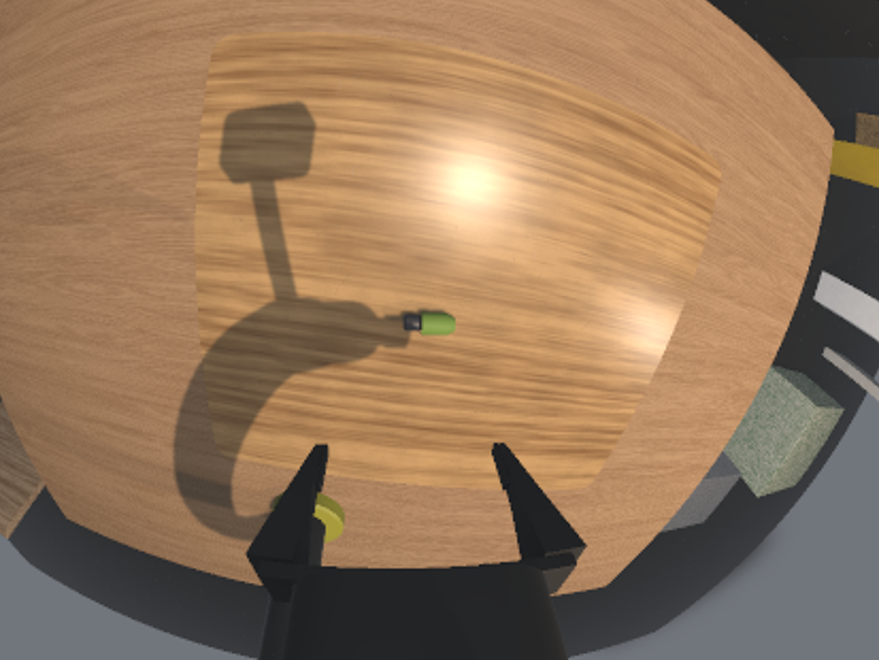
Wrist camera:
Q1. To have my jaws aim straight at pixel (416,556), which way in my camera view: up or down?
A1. down

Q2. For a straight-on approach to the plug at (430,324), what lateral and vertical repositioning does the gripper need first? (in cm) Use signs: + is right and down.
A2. +2.1, -0.2

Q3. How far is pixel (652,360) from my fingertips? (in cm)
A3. 30.4

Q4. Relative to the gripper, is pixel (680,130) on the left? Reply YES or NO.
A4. NO

